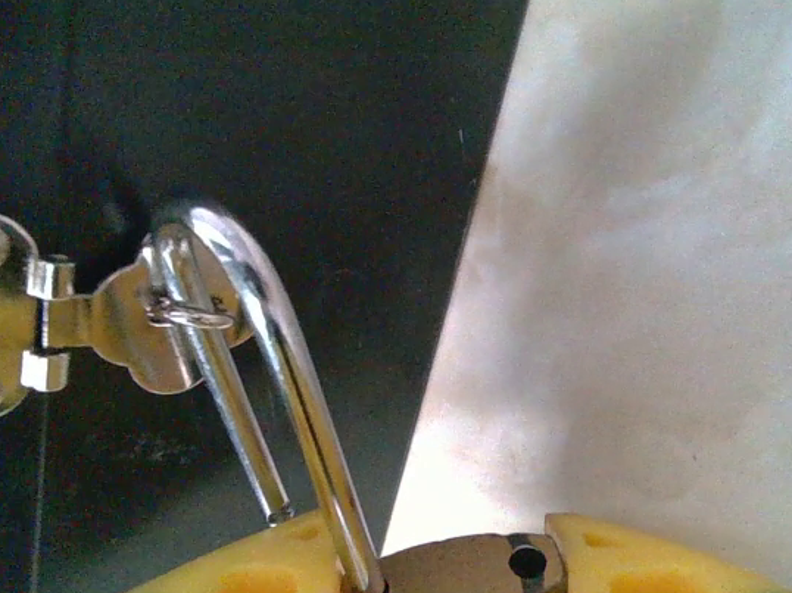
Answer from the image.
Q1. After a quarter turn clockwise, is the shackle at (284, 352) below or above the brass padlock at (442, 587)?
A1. above

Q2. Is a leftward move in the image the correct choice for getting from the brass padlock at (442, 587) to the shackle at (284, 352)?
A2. yes

